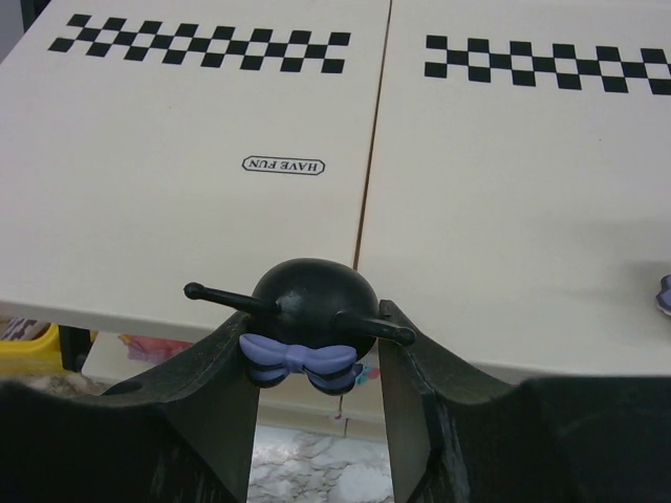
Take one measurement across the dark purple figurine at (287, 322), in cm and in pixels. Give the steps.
True size ~ 4.2 cm
Opposite edges: (244, 356), (355, 271)
Apparent size = sqrt((355 - 244)**2 + (356 - 271)**2) = 140 px
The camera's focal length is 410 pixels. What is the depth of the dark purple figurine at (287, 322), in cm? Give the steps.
Distance = focal length * true size / apparent size = 410 * 4.2 / 140 = 12.3 cm
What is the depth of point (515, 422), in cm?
4.3
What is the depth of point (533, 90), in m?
0.222
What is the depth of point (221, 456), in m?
0.088
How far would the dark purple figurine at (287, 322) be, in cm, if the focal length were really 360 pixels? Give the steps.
Distance = focal length * true size / apparent size = 360 * 4.2 / 140 = 10.8 cm
